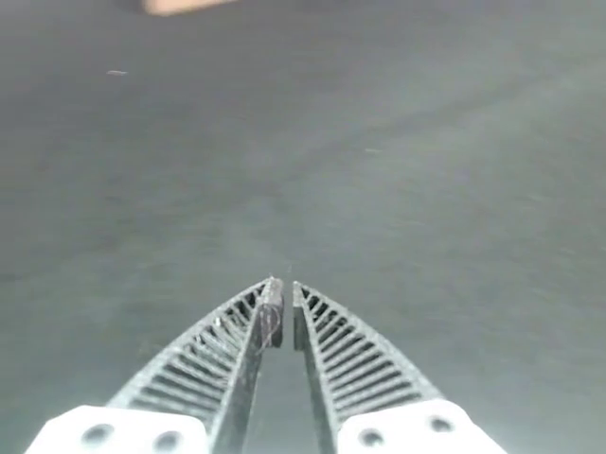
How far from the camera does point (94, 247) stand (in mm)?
229

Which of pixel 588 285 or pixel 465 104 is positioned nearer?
pixel 588 285

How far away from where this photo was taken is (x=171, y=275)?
220 millimetres

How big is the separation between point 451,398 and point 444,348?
2.2 centimetres

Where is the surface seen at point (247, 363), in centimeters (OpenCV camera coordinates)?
(-1.2, 3.5, 10.4)

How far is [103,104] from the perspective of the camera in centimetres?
28.9

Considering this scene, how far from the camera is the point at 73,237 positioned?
232 millimetres

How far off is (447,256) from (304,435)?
4.44 inches

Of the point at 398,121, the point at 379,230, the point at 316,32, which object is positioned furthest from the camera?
the point at 316,32

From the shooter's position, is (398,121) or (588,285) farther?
(398,121)

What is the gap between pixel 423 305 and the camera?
21.1 cm

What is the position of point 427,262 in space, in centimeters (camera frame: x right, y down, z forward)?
(6.7, 2.2, 22.4)

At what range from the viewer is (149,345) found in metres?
0.201

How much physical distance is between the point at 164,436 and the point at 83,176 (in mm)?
219

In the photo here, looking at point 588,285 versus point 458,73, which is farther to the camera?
point 458,73

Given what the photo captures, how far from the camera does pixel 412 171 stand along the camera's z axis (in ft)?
0.838

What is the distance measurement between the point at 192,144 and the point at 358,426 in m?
0.224

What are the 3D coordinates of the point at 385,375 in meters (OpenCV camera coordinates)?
(0.018, 0.032, 0.091)

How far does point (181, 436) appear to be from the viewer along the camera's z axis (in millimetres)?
73

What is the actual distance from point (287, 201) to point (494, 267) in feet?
0.376

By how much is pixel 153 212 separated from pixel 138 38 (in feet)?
0.545

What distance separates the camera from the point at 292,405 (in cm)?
18.7

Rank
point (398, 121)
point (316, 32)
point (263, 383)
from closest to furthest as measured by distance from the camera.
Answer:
point (263, 383) < point (398, 121) < point (316, 32)
